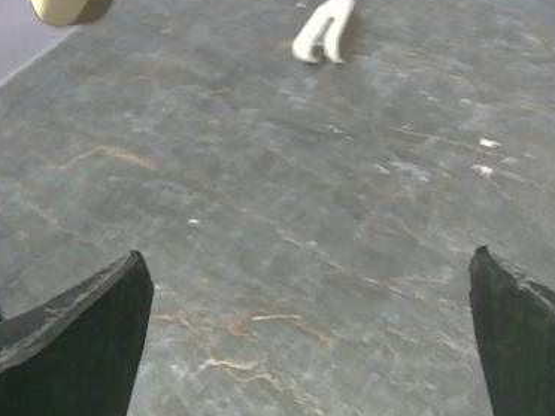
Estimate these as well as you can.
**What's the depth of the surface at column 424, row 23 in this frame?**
Approximately 54.3 cm

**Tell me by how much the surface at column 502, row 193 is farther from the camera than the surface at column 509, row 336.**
Approximately 29.7 cm

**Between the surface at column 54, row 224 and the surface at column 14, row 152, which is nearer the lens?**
The surface at column 54, row 224

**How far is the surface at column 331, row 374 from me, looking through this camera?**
Approximately 38.5 cm

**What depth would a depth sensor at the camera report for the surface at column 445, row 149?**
Approximately 45.4 cm

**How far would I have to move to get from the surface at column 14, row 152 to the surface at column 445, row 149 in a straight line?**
Approximately 42.7 cm

